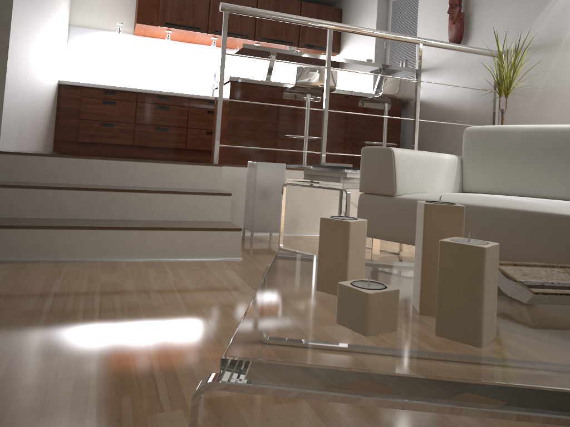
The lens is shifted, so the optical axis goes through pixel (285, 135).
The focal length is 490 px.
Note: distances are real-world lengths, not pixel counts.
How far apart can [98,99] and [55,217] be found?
3.59 m

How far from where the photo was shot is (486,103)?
4.08 m

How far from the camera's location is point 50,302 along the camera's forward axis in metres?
1.53

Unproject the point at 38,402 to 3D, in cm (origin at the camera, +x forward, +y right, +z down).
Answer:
(93, -47, 51)

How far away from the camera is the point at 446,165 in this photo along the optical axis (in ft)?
7.68

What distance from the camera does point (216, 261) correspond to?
2292 millimetres

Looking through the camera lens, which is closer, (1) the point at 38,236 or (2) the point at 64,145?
(1) the point at 38,236

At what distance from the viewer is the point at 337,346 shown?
25.1 inches

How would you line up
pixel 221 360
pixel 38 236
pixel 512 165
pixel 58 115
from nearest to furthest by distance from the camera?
pixel 221 360 < pixel 38 236 < pixel 512 165 < pixel 58 115

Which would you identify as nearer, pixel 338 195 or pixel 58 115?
pixel 338 195

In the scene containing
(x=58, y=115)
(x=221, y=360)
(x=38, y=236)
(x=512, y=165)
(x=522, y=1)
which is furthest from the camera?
(x=58, y=115)

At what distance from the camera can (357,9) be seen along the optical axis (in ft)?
20.9

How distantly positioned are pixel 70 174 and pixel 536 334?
7.84 ft

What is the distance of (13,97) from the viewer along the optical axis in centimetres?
297

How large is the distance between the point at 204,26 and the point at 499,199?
4.91 meters

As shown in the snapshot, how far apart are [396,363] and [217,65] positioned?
642cm

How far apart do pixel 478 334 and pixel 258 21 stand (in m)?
6.00

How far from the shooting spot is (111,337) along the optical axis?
1276 millimetres

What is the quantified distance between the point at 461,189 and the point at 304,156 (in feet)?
6.43

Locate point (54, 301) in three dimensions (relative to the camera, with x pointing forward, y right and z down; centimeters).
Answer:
(155, -73, 53)

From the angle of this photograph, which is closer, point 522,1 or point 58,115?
point 522,1

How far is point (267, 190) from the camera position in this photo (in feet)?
9.47

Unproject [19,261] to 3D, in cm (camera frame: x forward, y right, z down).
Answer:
(204, -111, 52)
